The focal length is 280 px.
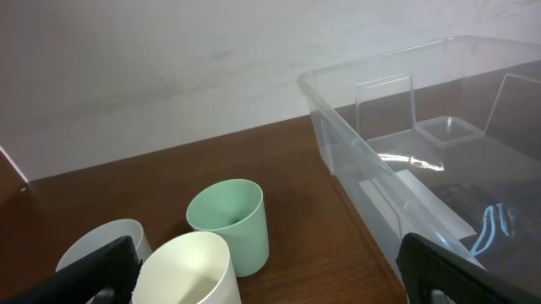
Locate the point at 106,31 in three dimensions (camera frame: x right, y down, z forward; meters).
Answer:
(-0.311, -0.231, 0.515)

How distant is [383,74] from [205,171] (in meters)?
0.348

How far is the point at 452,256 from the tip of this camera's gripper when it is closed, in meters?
0.055

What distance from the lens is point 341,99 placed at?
45.3 centimetres

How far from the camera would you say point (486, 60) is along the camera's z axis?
0.390 m

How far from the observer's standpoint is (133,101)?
580mm

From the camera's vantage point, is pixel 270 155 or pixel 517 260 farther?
pixel 270 155

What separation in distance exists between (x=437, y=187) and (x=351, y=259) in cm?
15.3

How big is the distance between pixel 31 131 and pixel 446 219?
0.775m

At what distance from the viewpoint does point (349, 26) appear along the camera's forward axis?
0.557 m

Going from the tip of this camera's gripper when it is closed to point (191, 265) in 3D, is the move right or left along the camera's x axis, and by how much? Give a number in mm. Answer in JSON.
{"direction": "left", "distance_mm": 73}

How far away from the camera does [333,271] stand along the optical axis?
27.9 centimetres

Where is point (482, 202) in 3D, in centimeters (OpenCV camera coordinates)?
(24.0, 5.6, 30.9)

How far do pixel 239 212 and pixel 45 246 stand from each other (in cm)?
33.0

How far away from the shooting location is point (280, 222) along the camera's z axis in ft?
1.167

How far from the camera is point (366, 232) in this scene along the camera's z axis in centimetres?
31.2

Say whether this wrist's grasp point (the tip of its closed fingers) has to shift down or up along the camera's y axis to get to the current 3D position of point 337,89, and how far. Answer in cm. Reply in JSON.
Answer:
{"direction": "up", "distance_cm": 13.7}

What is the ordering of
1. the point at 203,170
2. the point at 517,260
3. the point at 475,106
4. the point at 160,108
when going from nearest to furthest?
the point at 517,260 < the point at 475,106 < the point at 203,170 < the point at 160,108

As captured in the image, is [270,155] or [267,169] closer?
[267,169]

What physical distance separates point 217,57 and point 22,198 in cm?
51.0

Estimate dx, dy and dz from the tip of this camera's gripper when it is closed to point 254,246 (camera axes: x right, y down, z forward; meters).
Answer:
(-0.015, 0.059, 0.179)

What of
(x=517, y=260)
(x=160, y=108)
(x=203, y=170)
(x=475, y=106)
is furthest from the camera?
(x=160, y=108)

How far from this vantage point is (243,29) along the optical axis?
21.25 inches

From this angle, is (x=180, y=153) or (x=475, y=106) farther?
(x=180, y=153)

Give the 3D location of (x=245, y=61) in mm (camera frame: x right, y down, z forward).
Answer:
(-53, -190, 566)

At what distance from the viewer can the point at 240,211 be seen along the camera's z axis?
0.325m

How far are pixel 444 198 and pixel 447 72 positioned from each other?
0.771 ft
